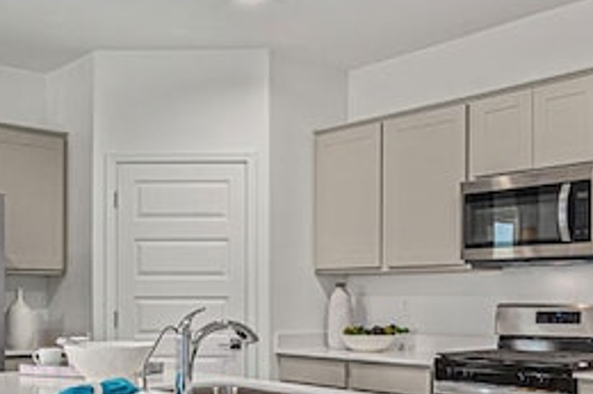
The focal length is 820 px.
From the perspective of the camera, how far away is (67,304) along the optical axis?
529 centimetres

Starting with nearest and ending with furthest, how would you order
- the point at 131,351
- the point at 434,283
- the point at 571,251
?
the point at 131,351 → the point at 571,251 → the point at 434,283

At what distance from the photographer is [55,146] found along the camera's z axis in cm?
527

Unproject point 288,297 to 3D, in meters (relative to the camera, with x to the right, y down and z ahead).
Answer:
(-0.05, 0.64, 5.13)

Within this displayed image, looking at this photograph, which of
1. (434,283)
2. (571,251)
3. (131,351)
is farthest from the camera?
(434,283)

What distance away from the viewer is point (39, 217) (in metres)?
5.13

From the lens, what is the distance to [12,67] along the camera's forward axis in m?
5.53

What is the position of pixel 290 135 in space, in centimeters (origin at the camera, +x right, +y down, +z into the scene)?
(-4, -37, 525)

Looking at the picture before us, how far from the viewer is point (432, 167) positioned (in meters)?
4.65

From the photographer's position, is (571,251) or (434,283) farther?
(434,283)

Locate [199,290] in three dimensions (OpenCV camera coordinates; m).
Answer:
(-0.59, 0.58, 5.02)

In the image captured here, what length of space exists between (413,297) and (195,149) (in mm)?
1617

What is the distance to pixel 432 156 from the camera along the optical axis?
15.3 feet

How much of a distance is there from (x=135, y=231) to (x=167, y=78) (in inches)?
37.5

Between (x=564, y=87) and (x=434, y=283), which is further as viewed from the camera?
(x=434, y=283)

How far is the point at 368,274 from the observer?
17.2 feet

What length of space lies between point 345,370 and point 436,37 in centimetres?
200

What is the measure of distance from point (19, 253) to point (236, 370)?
150cm

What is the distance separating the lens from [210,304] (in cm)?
500

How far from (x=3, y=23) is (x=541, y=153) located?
2.97 metres

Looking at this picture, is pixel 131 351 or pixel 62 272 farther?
pixel 62 272

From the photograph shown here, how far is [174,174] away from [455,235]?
1.76m

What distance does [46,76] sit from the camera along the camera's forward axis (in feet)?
18.7
